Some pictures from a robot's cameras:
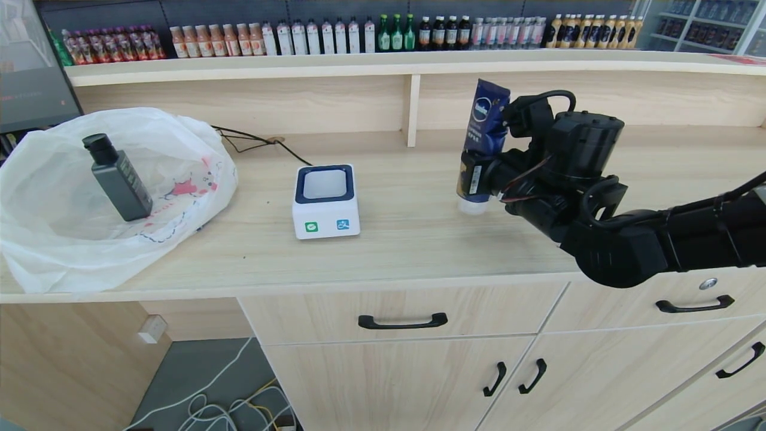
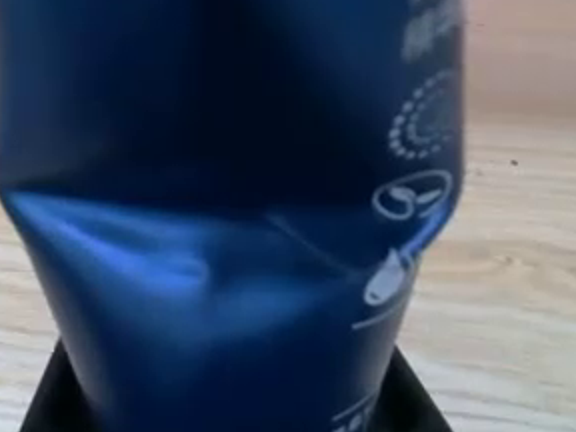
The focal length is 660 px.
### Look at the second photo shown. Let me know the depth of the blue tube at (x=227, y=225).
Its depth is about 0.053 m.

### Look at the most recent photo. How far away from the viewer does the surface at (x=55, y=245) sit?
Its depth is about 0.054 m.

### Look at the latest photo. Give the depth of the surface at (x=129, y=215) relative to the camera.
0.053 m.

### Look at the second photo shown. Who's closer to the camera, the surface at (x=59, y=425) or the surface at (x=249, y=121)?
The surface at (x=249, y=121) is the nearer one.

